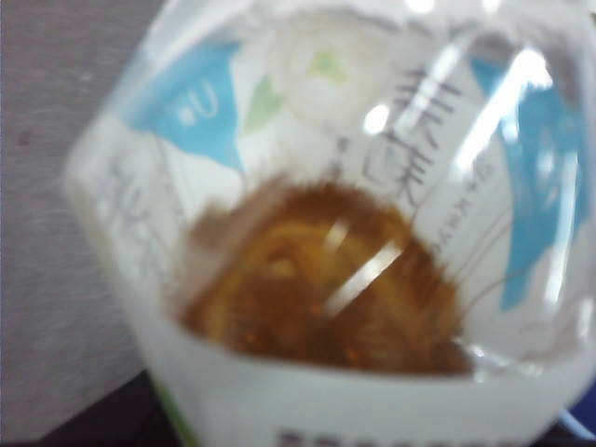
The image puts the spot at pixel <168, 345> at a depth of 113 millimetres.
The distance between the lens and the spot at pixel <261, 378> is 61 millimetres.
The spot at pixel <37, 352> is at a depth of 223 millimetres.
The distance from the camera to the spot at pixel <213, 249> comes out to 218 millimetres.
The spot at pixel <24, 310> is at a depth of 237 millimetres.
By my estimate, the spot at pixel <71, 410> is 208 millimetres from the camera.
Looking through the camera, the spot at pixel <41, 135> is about 327 millimetres away.
